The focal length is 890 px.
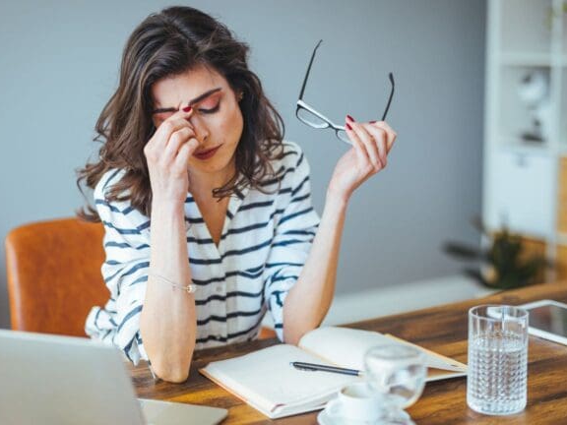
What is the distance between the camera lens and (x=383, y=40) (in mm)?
3743

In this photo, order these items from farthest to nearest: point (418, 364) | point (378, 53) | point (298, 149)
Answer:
point (378, 53) → point (298, 149) → point (418, 364)

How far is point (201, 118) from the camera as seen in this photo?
1.63 metres

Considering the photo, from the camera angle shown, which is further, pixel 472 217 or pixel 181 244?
pixel 472 217

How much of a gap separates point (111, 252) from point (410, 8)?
8.26 ft

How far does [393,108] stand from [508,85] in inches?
20.3

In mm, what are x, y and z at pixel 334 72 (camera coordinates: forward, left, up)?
(3633, -208, 575)

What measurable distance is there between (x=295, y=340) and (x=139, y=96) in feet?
1.79

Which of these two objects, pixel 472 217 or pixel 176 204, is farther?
pixel 472 217

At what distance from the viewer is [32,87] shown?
9.99ft

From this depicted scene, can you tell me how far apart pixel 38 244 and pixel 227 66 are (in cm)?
61

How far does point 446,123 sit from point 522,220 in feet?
1.81

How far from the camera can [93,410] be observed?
3.55 feet

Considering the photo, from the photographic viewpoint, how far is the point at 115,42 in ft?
10.4

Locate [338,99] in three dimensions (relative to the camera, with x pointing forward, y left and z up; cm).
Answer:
(366, -23, 46)

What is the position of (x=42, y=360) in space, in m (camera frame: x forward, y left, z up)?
(1.05, 0.29, -0.18)

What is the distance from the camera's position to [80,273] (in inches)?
78.6

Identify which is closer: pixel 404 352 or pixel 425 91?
pixel 404 352

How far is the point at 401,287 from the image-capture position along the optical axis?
4045mm

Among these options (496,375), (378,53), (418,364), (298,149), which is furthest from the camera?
(378,53)

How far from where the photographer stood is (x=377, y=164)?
165 centimetres

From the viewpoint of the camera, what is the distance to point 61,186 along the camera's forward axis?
3165mm

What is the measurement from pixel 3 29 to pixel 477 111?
7.19ft
